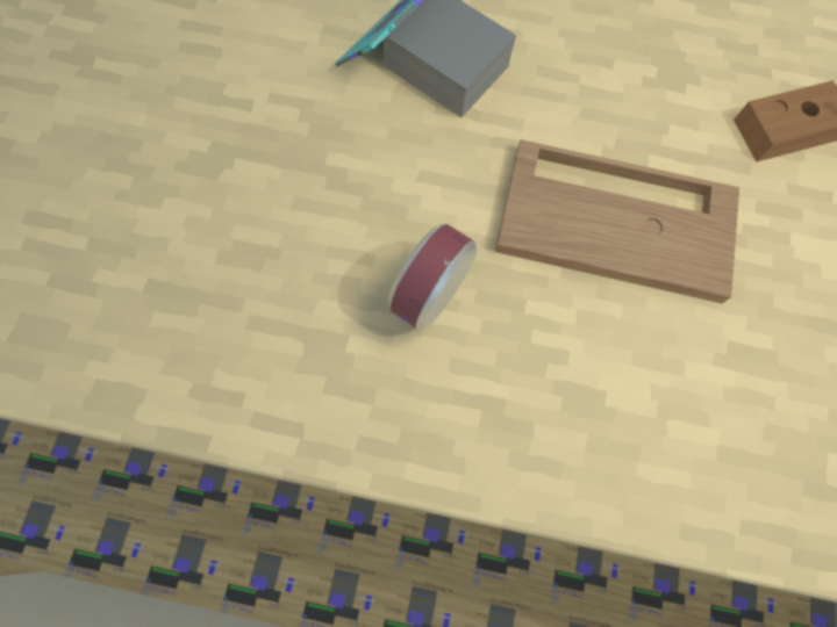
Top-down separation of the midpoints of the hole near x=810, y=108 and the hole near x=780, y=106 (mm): 29
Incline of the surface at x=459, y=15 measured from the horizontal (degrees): 0
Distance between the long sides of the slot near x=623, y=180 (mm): 30
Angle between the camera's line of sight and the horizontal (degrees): 71
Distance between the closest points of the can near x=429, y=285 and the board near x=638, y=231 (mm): 32
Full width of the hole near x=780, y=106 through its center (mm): 15
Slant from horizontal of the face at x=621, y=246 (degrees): 0
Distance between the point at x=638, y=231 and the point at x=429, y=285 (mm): 215
